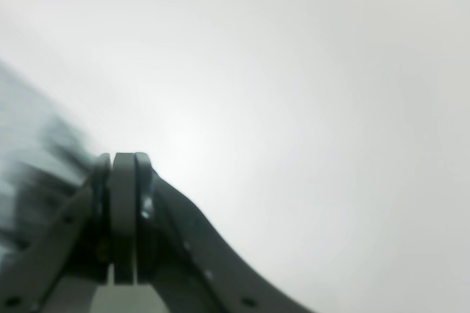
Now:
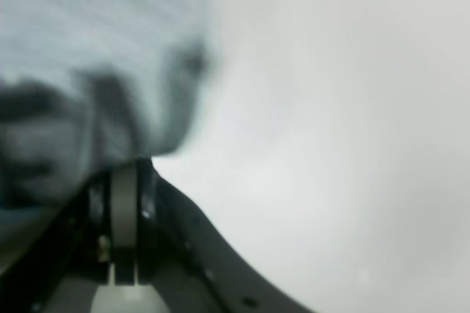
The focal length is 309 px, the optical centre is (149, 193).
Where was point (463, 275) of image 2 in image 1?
[271, 255]
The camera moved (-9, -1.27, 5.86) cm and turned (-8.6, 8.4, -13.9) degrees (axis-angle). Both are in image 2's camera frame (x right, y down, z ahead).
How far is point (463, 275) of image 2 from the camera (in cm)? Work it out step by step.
Match in image 1: (271, 255)
Lens distortion: too large to triangulate
Depth by eye ≈ 12.0 cm
